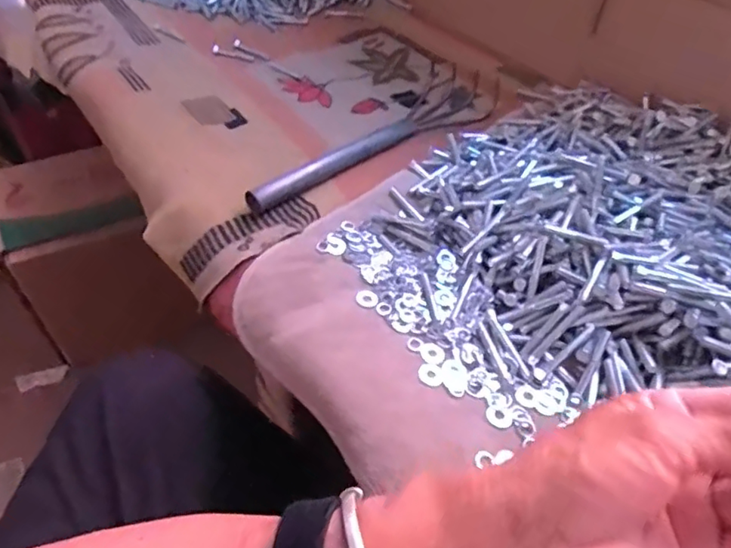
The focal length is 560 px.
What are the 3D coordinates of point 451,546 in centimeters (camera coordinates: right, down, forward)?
(3.2, 10.1, 20.8)

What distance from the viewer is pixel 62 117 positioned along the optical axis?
1.011 meters

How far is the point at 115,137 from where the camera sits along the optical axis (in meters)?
0.559

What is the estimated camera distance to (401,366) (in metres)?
0.406

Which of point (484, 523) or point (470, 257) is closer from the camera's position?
point (484, 523)

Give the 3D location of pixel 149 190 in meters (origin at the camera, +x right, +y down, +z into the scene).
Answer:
(-0.205, -0.079, 0.533)

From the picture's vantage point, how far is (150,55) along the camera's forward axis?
0.678m

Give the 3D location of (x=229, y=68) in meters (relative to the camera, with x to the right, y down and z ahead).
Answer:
(-0.164, -0.247, 0.674)

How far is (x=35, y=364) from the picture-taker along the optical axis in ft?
2.847

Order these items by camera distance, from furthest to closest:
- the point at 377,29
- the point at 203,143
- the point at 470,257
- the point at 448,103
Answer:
1. the point at 377,29
2. the point at 448,103
3. the point at 203,143
4. the point at 470,257

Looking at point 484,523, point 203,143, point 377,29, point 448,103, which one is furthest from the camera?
point 377,29

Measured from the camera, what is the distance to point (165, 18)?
73.7 centimetres

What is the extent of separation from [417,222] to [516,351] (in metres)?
0.144

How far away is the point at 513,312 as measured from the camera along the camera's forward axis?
1.394 ft

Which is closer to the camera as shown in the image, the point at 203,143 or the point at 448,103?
the point at 203,143

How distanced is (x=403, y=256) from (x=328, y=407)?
0.478 feet

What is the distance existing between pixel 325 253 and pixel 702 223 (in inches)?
12.03

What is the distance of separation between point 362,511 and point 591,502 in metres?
0.087

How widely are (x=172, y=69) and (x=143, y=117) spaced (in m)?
0.111

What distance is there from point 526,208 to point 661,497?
0.971 ft

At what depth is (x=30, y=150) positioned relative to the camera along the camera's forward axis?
1016 mm

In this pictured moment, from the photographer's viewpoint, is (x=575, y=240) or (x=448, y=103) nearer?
(x=575, y=240)

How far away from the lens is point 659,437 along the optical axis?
0.649 ft
